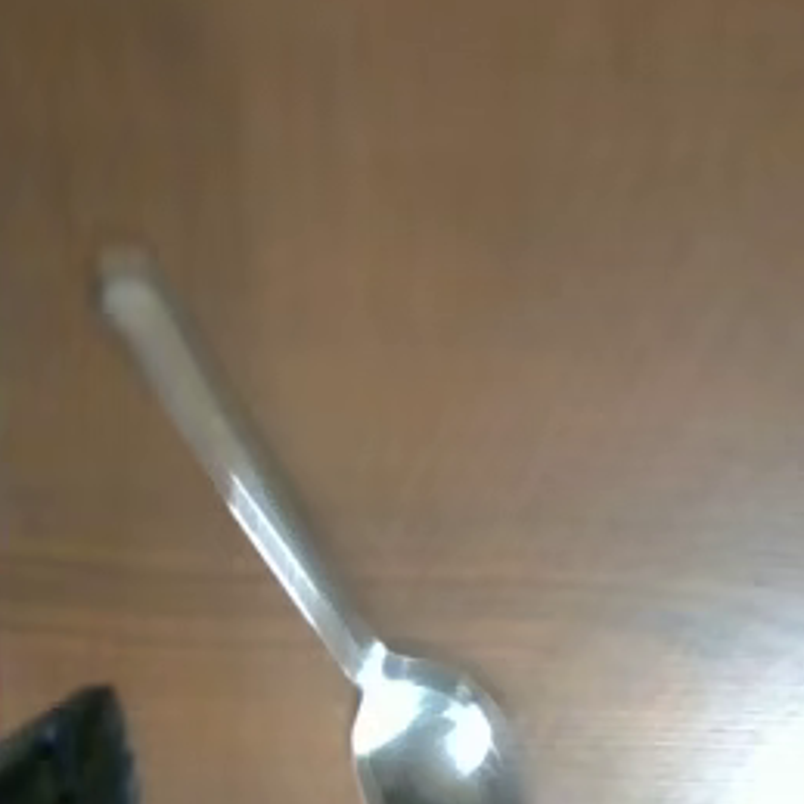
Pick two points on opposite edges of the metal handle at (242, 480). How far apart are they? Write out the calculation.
Real size ≈ 13.1 cm
Edge pixels: (106, 256), (361, 675)
Size in pixels = √((361 − 106)² + (675 − 256)²) = 490 px
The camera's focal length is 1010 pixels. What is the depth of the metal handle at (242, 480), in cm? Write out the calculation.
Distance = focal length × real size ÷ size in pixels = 1010 × 13.1 ÷ 490 = 27.0 cm
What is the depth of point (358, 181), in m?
0.252
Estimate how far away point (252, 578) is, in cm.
27.3
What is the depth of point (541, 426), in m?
0.267
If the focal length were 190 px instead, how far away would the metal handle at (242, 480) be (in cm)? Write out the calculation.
Distance = focal length × real size ÷ size in pixels = 190 × 13.1 ÷ 490 = 5.1 cm
